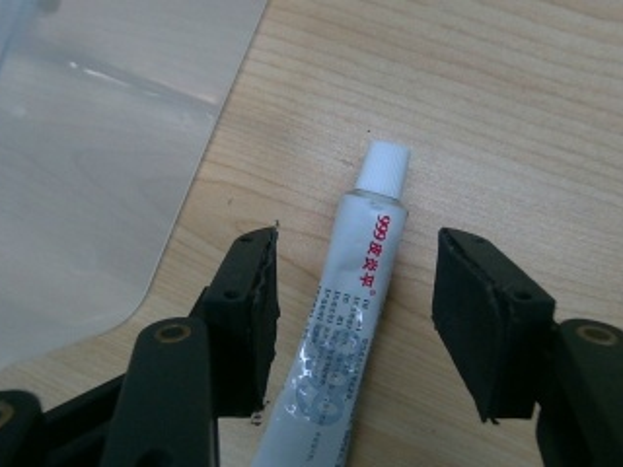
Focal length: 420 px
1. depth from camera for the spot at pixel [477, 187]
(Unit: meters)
0.141 meters
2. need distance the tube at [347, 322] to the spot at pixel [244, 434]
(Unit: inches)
2.5 inches
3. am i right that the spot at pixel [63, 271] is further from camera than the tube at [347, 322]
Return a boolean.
true
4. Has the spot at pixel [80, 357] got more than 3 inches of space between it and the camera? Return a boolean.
true
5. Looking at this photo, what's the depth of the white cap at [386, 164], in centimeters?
13.5 centimeters
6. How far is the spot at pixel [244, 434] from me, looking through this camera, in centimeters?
14.8 centimeters
